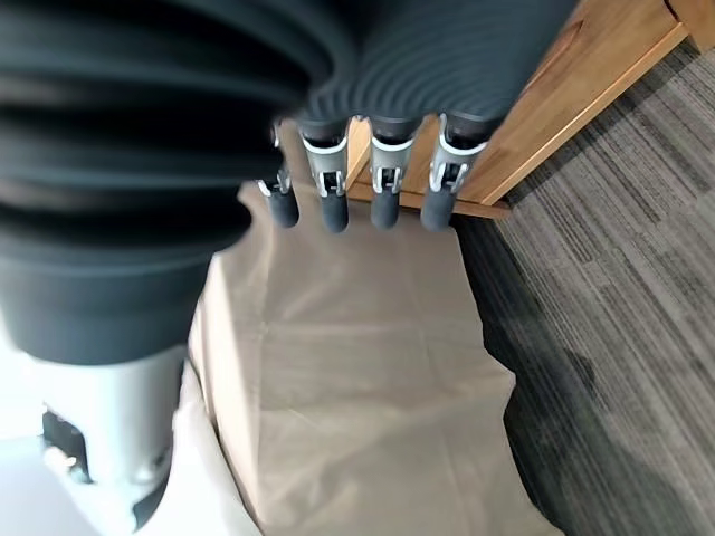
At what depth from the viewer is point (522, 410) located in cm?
69.9

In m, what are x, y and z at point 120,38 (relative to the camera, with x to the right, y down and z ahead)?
(-0.026, -0.029, 0.042)

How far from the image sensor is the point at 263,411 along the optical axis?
40.8 cm

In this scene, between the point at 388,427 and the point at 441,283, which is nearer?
the point at 388,427

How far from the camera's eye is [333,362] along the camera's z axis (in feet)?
1.507

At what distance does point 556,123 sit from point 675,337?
1.197 ft

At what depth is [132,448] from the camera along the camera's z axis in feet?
0.306

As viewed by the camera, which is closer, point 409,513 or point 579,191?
point 409,513

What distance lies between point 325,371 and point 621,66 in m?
0.576

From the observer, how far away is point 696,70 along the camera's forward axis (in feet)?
1.604

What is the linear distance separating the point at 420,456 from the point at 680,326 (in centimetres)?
43.0

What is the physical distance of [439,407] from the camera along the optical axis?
1.575 feet

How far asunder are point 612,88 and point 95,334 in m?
0.689

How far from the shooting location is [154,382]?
8.4 centimetres

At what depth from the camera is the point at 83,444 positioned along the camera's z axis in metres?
0.092

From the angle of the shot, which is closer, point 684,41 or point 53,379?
point 53,379

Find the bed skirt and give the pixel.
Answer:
[358, 380]

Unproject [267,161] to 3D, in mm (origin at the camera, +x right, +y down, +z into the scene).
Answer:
(-13, -23, 65)
